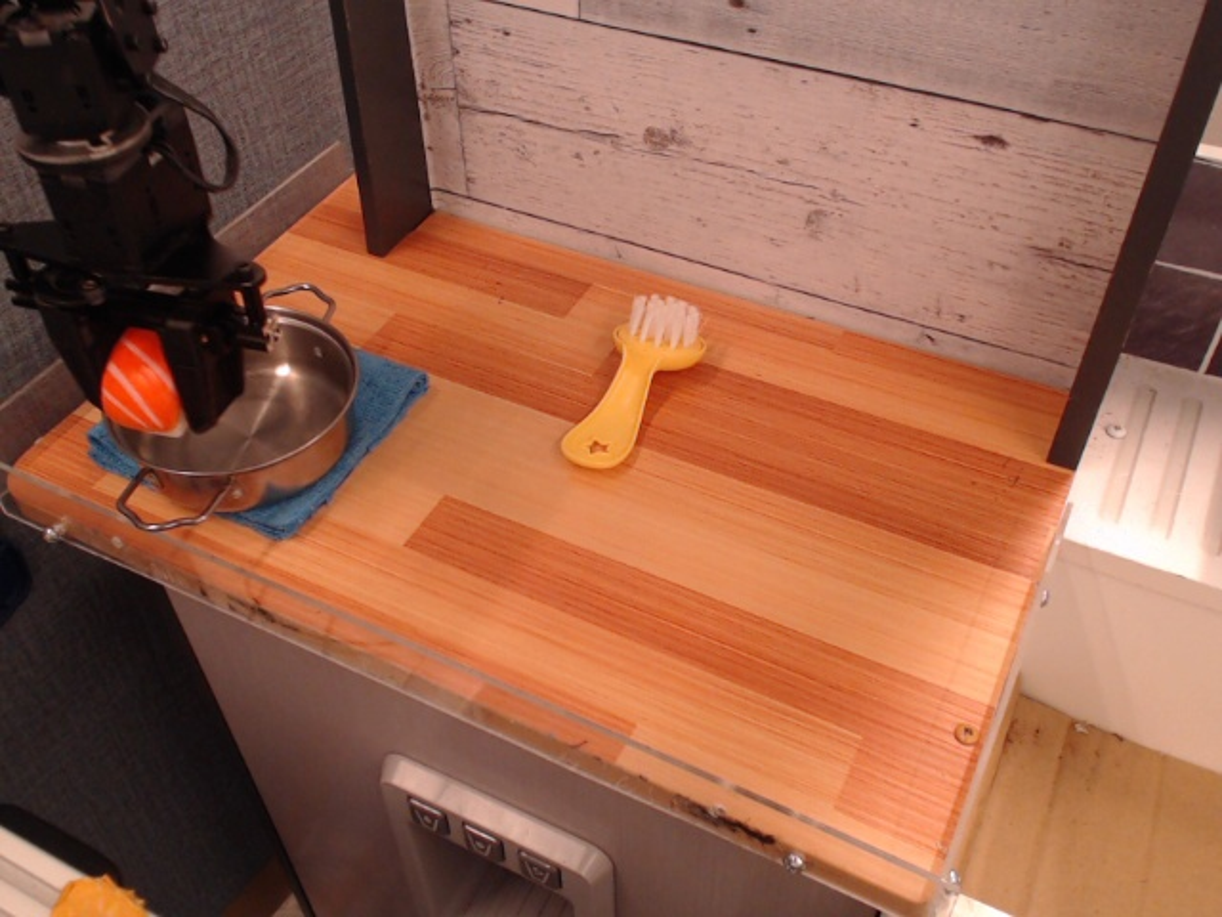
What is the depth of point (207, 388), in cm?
40.6
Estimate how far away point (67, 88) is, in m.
0.34
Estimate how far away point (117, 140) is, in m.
0.36
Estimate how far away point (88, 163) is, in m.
0.35
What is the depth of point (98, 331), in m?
0.42
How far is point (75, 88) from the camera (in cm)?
34.3
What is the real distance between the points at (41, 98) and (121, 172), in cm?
3.0
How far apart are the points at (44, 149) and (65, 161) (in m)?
0.01
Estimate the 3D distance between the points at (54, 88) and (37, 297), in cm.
8.5
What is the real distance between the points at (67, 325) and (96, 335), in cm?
2.0
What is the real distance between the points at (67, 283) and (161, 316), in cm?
3.6
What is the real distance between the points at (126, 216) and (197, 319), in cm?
3.9
